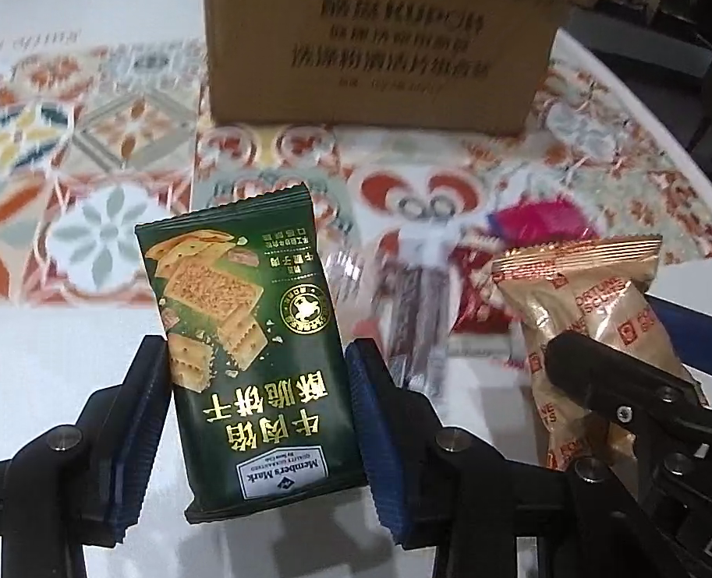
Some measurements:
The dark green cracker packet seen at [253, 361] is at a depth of 0.115 m.
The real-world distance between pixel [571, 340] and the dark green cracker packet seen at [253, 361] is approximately 0.095 m.
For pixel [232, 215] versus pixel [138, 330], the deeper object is pixel [138, 330].
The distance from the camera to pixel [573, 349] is 0.136 m.
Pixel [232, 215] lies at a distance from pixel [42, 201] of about 0.188 m.
